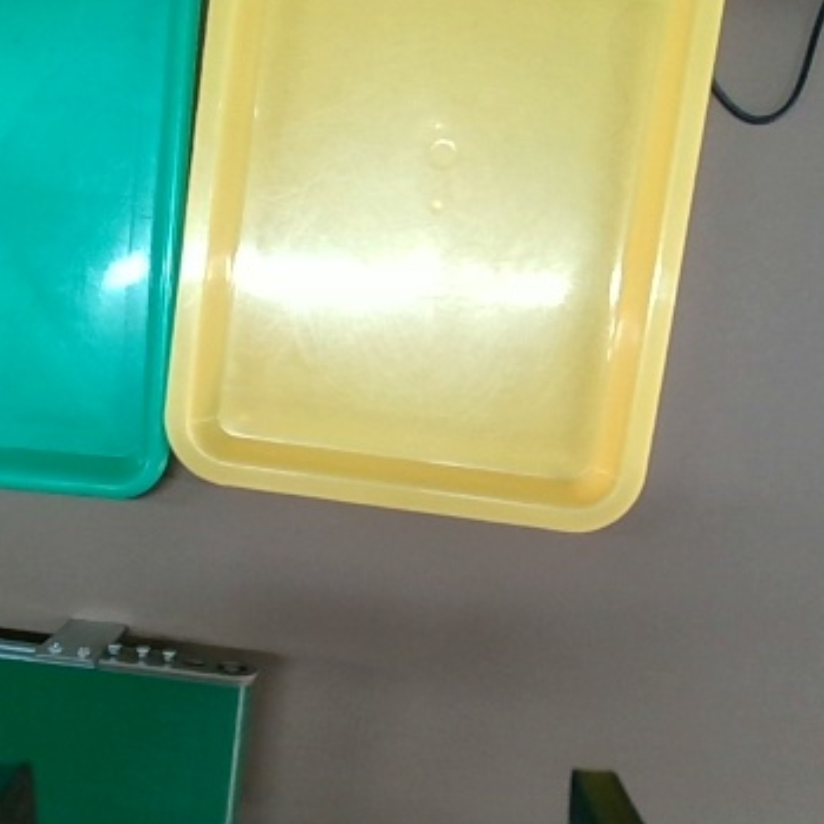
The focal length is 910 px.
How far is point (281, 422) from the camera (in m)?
0.523
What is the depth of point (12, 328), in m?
0.518
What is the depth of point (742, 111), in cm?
50.0
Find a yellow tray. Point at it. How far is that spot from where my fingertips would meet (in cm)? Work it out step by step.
Where the fingertips would meet: at (310, 792), depth ≈ 16.4 cm
Yellow tray: at (455, 81), depth ≈ 50.0 cm
Forward = object depth − fingertip depth = 50.0 − 16.4 = 33.6 cm
Right of the fingertips ≈ 5.7 cm
Down from the fingertips ≈ -26.9 cm
Total distance = √(forward² + right² + down²) = √(33.6² + 5.7² + (-26.9)²) = 43.4 cm
